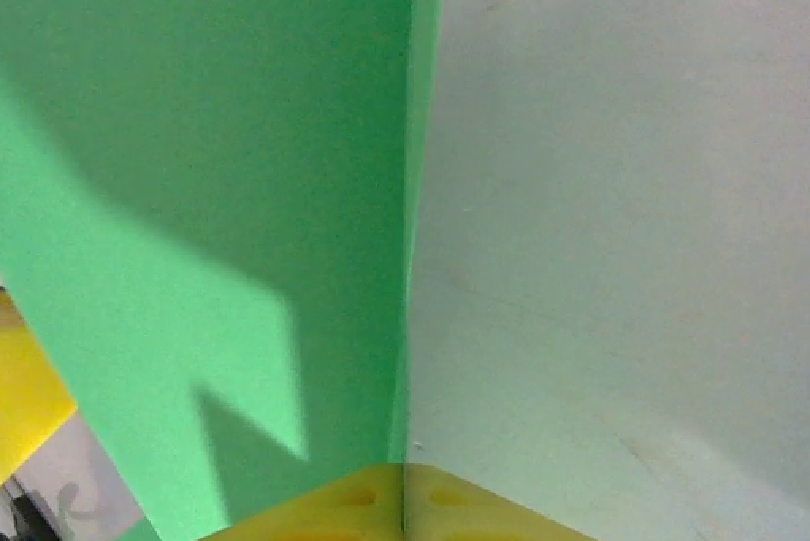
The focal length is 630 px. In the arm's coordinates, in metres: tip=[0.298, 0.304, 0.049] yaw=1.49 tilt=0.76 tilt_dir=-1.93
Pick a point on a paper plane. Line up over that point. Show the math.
Paper plane: pixel (208, 194)
Where the gripper would land: (530, 411)
Error right in the picture ≈ -0.036 m
Error up in the picture ≈ 0.042 m
Picture right, in the arm's axes = (cos(yaw), sin(yaw)) = (cos(1.49), sin(1.49)) = (0.081, 0.997)
Picture up, in the arm's axes = (-sin(yaw), cos(yaw)) = (-0.997, 0.081)
Move = error right × picture right + error up × picture up = -0.036 × (0.081, 0.997) + 0.042 × (-0.997, 0.081) = (-0.045, -0.032) m
Target = tip + move = (0.298, 0.304) + (-0.045, -0.032) = (0.253, 0.272) m
Distance to move = √((-0.045)² + (-0.032)²) = 0.055 m
Lined up before the move (within 0.02 m)? 0.055 ≥ 0.02, so no
